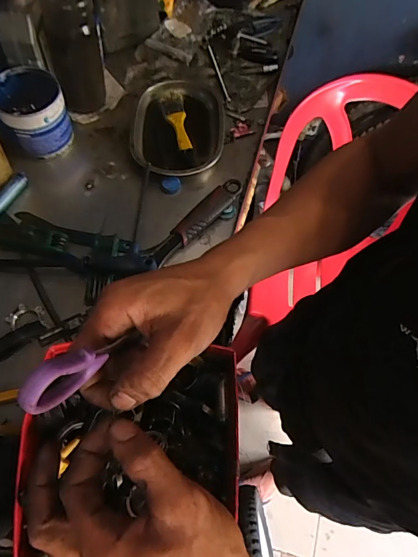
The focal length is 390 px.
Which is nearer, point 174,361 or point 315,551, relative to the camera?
point 174,361

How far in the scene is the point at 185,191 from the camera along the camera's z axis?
2.126ft

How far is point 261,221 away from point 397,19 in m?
1.148

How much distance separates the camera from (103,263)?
0.538 m

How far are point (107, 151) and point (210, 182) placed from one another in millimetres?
189

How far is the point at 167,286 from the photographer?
25.3 centimetres

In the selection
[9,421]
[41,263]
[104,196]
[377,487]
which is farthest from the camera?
[104,196]

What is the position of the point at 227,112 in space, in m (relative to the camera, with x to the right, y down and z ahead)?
(0.032, -0.299, 0.733)

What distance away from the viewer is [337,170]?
358 millimetres

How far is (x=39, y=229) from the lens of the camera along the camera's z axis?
0.580 meters

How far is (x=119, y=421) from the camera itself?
23.0 cm

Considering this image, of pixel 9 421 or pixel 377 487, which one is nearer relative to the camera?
pixel 377 487

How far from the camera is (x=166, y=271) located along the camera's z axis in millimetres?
269

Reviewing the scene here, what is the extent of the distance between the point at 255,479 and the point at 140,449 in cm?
108.4

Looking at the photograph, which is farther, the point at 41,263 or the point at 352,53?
the point at 352,53

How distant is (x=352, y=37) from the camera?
1164 mm

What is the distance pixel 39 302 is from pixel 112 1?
558 mm

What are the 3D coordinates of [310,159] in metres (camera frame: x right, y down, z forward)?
(0.345, -0.400, 1.365)

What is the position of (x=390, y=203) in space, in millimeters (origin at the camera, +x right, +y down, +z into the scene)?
(175, -71, 384)

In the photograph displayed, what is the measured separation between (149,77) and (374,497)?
0.758 metres

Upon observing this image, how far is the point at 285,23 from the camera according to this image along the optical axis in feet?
2.841

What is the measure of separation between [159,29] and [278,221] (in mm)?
678

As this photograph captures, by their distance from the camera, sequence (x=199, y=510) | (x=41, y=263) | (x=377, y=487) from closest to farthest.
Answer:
(x=199, y=510) → (x=377, y=487) → (x=41, y=263)
